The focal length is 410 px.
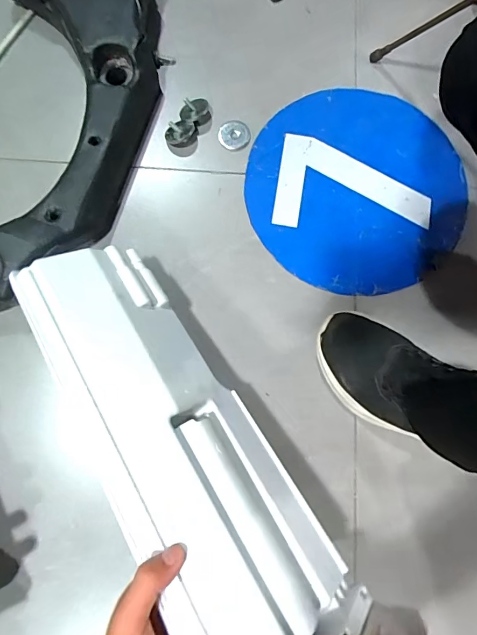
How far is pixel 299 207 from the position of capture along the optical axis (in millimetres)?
532

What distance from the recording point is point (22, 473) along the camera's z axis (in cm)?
47.2

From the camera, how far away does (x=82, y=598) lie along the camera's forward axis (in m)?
0.461

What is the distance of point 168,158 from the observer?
534 mm

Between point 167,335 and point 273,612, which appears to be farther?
point 167,335

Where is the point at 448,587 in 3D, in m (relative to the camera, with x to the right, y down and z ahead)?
(0.234, 0.301, 0.490)

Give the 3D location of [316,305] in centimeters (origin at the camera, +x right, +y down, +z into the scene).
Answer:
(9.8, -1.7, 52.1)

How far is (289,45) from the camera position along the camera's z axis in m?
0.593

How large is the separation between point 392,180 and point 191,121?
10.93 inches

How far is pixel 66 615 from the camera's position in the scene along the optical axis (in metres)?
0.457

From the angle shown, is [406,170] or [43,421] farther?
[406,170]

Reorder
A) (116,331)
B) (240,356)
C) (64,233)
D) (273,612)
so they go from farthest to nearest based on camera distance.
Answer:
1. (240,356)
2. (64,233)
3. (116,331)
4. (273,612)

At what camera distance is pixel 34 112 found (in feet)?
1.777

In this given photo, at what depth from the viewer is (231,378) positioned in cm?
50.5

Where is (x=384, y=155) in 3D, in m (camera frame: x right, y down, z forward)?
(0.196, -0.221, 0.552)

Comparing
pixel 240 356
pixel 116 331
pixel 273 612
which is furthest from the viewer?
pixel 240 356

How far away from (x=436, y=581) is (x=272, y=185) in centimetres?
50.6

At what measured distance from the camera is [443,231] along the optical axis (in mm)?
540

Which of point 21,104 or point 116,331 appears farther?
point 21,104

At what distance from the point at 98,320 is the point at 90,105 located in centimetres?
29.3

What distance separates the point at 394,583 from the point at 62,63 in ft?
2.568

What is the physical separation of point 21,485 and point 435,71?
29.56 inches

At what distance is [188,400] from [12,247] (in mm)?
270
